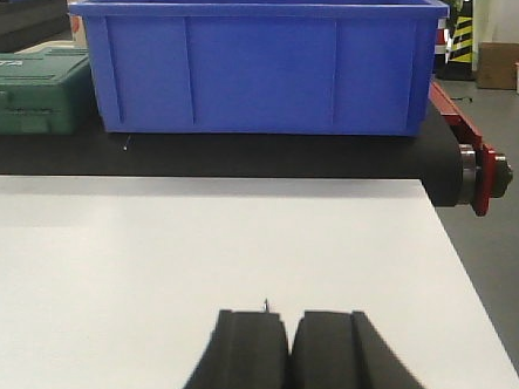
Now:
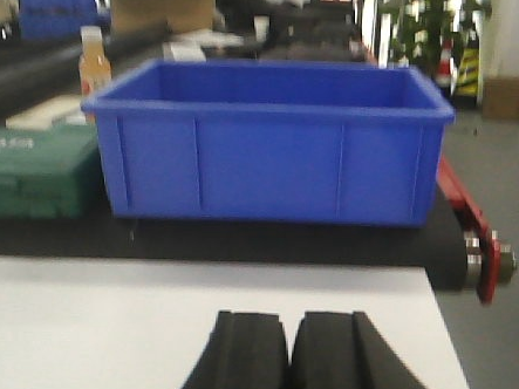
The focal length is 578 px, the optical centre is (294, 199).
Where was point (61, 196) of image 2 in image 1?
[52, 109]
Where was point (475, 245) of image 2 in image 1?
[470, 153]
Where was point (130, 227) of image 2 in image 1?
[123, 143]
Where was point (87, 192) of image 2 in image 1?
[78, 107]
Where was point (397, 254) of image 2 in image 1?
[393, 163]
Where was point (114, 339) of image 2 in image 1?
[109, 233]
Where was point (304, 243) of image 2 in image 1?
[298, 153]
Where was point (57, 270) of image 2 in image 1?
[50, 180]
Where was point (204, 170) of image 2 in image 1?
[197, 80]
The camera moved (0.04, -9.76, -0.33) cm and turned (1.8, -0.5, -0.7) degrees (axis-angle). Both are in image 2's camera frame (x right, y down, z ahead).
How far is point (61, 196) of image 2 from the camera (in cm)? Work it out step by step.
Same point in image 1: (52, 109)
Lens distortion: small
Without the rotation = (52, 109) rotated by (-1.8, 0.5, 0.7) degrees = (60, 125)
Shift in y = 125 - 196 = -71 px
Pixels from centre = 125 - 199 = -74 px
Depth = (focal length * move down - pixels from centre * move ahead) / shift = (578 * (-9.76) - (-74) * (-0.33)) / (-71) = (-5641.28 - 24.42) / (-71) = -5665.7 / (-71) = 79.8 cm
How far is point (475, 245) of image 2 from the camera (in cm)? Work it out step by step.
Same point in image 1: (470, 153)
Lens distortion: small
Without the rotation = (470, 153) rotated by (-1.8, 0.5, 0.7) degrees = (476, 173)
Shift in y = 173 - 245 = -72 px
Pixels from centre = 173 - 199 = -26 px
Depth = (focal length * move down - pixels from centre * move ahead) / shift = (578 * (-9.76) - (-26) * (-0.33)) / (-72) = (-5641.28 - 8.58) / (-72) = -5649.86 / (-72) = 78.5 cm
